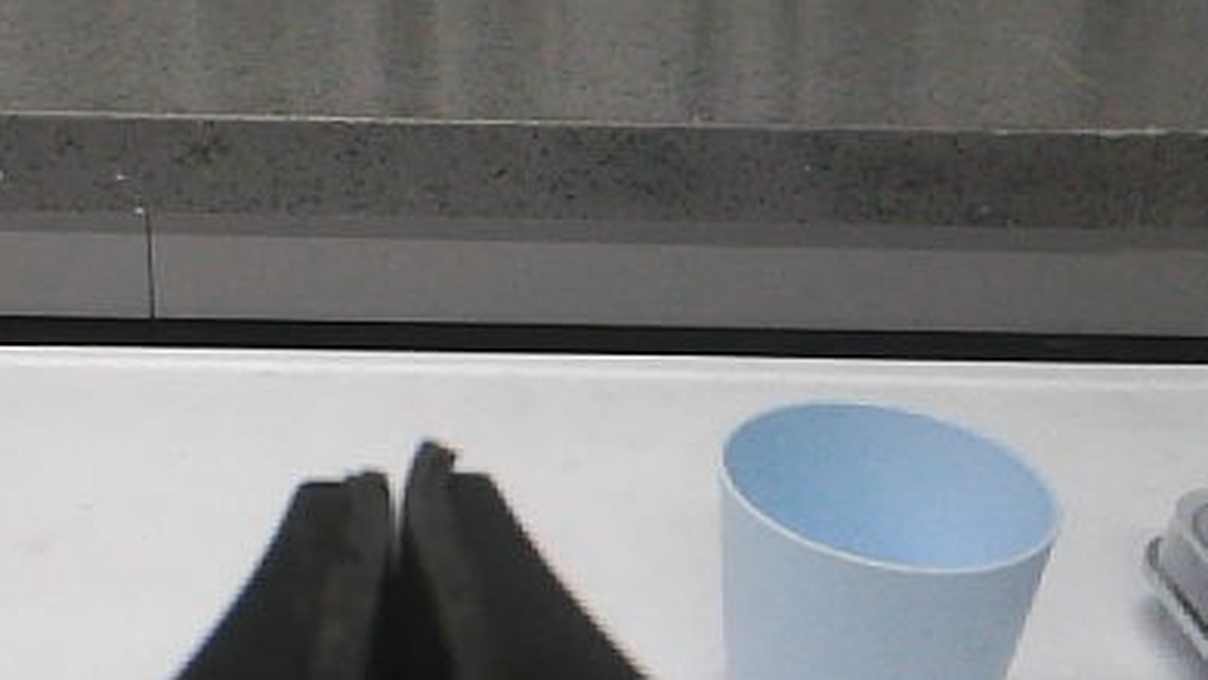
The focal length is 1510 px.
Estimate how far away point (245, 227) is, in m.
0.582
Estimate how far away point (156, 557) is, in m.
0.465
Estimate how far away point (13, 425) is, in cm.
53.7
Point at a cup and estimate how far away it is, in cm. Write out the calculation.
Position in the image: (878, 613)
Opposite edges: (724, 618), (1027, 618)
Size in pixels = 1027 - 724 = 303 px
True size: about 6.8 cm
Distance = focal length * true size / size in pixels = 1510 * 6.8 / 303 = 33.9 cm
